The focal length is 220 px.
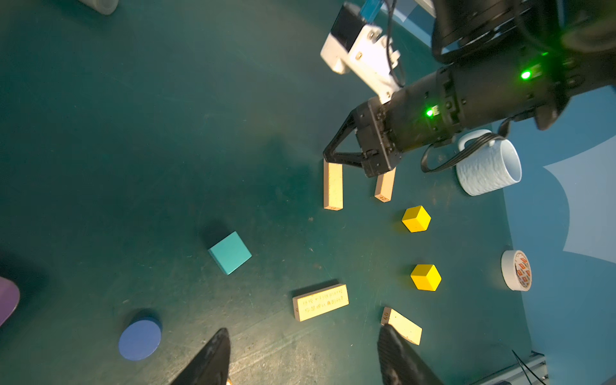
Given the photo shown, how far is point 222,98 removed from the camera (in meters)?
0.27

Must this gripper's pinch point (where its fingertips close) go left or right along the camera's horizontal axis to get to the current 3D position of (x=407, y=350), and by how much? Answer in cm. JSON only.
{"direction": "right", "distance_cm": 3.8}

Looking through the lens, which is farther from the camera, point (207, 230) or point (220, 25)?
point (220, 25)

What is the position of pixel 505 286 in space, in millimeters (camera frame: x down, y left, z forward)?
(169, -502, 533)

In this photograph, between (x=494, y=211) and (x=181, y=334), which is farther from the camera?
(x=494, y=211)

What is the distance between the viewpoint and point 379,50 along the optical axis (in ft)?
0.68

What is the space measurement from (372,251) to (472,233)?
32.2 cm

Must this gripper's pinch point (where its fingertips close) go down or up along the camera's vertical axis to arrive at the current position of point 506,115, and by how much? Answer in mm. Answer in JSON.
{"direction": "up", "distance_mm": 117}

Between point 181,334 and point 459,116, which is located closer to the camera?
point 459,116

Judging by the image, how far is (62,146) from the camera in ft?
0.62

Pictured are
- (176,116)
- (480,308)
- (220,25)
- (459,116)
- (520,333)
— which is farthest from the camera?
(520,333)

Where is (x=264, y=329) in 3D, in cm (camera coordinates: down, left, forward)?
(12.3, 4.5, 24.5)

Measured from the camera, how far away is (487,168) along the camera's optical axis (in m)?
0.45

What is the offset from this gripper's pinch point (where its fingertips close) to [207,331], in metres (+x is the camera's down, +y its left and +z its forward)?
(0.061, 0.096, 0.124)

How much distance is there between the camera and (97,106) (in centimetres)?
20.6

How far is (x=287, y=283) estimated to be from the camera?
0.27 m

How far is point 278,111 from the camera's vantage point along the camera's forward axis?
30.2cm

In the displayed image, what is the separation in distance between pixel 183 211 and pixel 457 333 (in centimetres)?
50.5

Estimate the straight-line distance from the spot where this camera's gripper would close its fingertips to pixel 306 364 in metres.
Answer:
0.21

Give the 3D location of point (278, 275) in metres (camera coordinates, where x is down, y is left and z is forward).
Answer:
(0.071, 0.030, 0.263)

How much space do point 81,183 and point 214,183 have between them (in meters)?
0.11

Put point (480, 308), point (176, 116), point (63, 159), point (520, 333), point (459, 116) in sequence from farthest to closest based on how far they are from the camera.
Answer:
point (520, 333) > point (480, 308) > point (176, 116) > point (63, 159) > point (459, 116)

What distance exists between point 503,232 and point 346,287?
0.55 m

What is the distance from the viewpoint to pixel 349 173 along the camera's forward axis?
0.35 meters

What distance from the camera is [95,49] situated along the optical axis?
21.3 centimetres

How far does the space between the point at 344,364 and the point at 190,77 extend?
38.5cm

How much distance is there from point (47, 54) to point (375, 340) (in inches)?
18.62
